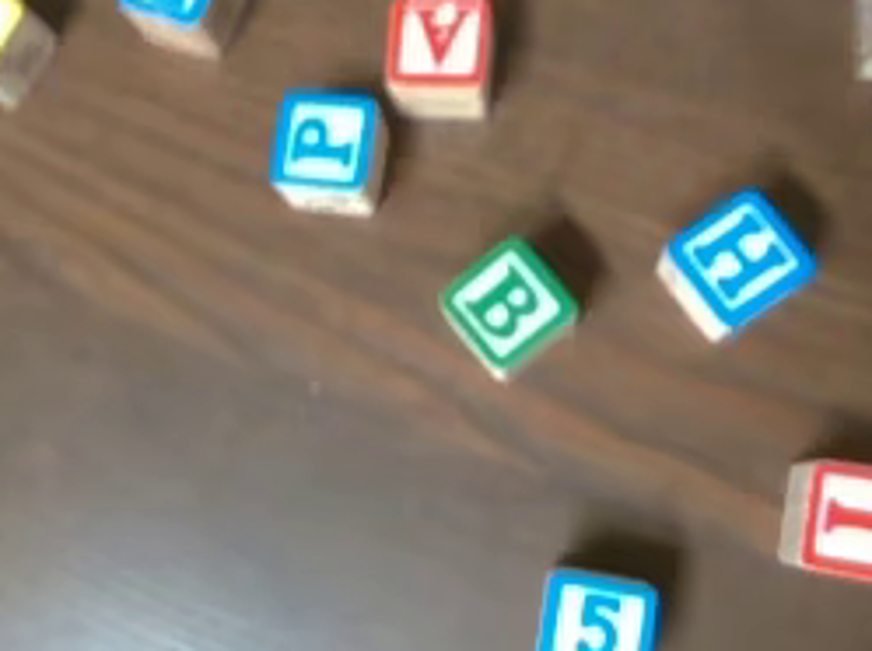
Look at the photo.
Give your best guess for how wide the green cube seen at (x=506, y=306) is.
A. 2 centimeters B. 3 centimeters

B

